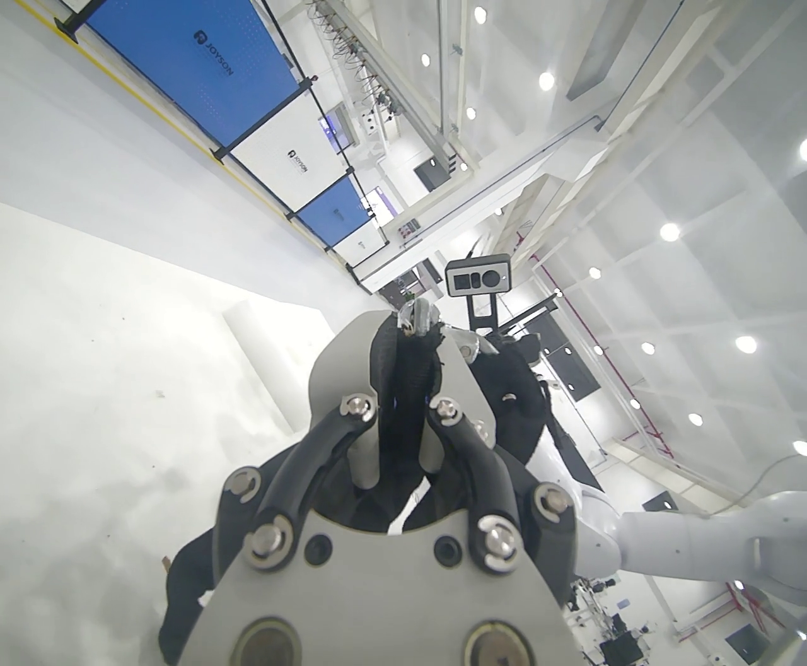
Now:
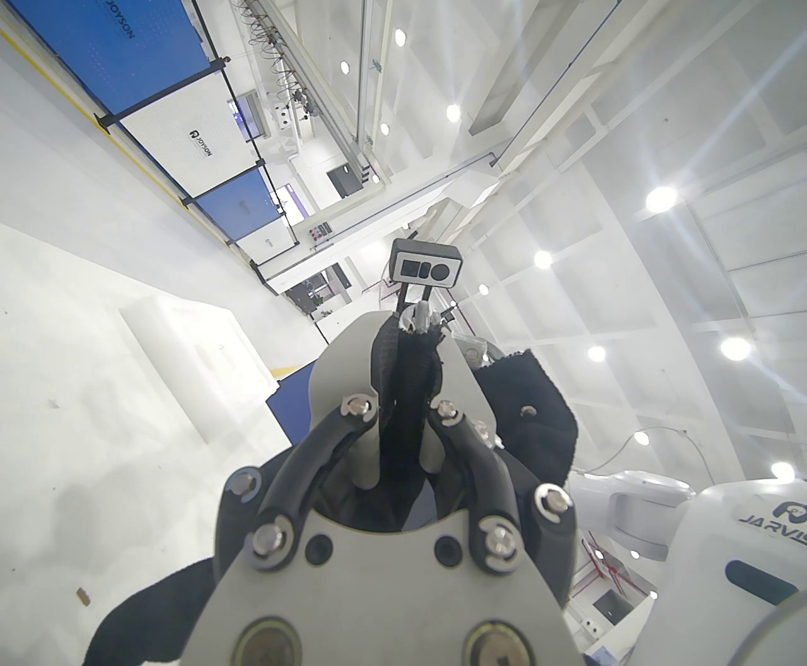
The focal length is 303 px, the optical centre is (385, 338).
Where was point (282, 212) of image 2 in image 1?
[372, 214]
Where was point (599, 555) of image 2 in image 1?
[739, 585]
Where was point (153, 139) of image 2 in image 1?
[259, 164]
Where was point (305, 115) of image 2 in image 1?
[389, 116]
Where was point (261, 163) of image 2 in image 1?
[350, 170]
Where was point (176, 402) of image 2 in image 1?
[268, 394]
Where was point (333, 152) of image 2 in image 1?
[419, 148]
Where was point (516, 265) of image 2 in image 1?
[635, 242]
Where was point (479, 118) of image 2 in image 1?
[578, 81]
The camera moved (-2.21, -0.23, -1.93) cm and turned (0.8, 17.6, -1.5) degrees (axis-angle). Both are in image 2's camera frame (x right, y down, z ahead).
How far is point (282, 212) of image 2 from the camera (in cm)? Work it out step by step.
Same point in image 1: (372, 214)
Lens distortion: small
Corrected for the turn = (372, 214) rotated by (-0.8, -17.6, 1.5) degrees = (278, 210)
Disparity in x = 278 - 282 = -4 px, too small to triangulate
Estimated depth ≈ 473.0 cm
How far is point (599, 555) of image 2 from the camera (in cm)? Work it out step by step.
Same point in image 1: (739, 585)
Lens distortion: too large to triangulate
Estimated depth ≈ 586.8 cm
